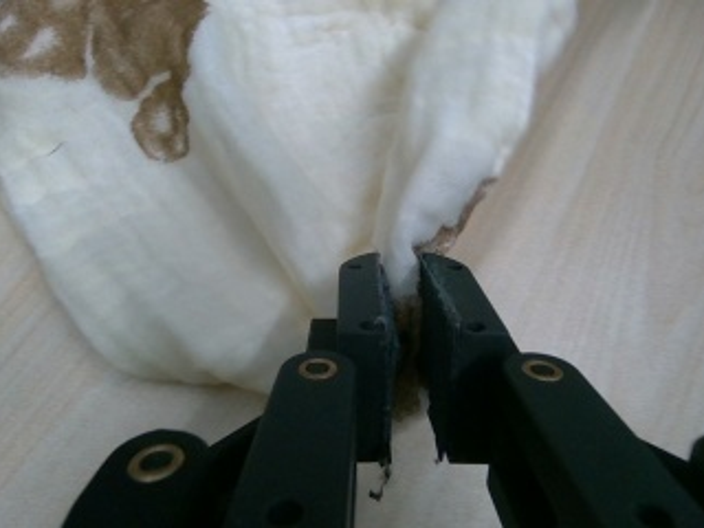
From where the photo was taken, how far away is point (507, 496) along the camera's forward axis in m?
0.067

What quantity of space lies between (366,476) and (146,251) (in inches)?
2.82

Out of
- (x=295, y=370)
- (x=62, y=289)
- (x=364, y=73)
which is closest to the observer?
(x=295, y=370)

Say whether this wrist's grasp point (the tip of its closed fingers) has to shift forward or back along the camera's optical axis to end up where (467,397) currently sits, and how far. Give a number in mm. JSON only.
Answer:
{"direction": "back", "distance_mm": 39}

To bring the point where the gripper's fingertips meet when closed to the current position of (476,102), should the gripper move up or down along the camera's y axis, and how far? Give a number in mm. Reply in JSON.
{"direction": "up", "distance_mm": 41}

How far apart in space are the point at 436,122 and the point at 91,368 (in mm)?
98

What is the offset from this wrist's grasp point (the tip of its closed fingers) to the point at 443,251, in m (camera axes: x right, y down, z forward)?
(0.010, -0.010, -0.003)

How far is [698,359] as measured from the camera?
0.132 meters

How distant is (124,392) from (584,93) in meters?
0.171

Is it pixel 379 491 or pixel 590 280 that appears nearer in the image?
pixel 379 491

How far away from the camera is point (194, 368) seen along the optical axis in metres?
0.107

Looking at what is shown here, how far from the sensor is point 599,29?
180mm

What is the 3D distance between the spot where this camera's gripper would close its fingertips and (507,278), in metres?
0.039

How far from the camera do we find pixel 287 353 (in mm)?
99

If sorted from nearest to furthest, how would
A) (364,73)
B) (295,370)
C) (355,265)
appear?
(295,370), (355,265), (364,73)

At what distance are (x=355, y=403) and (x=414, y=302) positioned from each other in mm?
37

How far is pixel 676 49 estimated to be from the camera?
0.181m

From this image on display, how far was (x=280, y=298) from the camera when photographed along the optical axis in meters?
0.104

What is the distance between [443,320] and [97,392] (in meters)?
0.084

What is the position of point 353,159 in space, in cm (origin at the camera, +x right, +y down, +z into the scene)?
(0.0, -2.8, 12.6)

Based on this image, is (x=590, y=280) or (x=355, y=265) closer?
(x=355, y=265)

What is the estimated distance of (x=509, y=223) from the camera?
0.466 ft

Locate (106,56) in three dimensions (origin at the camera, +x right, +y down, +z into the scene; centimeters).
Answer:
(-6.8, -5.8, 13.3)

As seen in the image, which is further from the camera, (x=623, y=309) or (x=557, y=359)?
(x=623, y=309)

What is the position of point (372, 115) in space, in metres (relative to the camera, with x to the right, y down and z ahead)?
(0.006, -0.042, 0.136)

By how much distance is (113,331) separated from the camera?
11.6 centimetres

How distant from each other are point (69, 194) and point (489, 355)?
10.0 cm
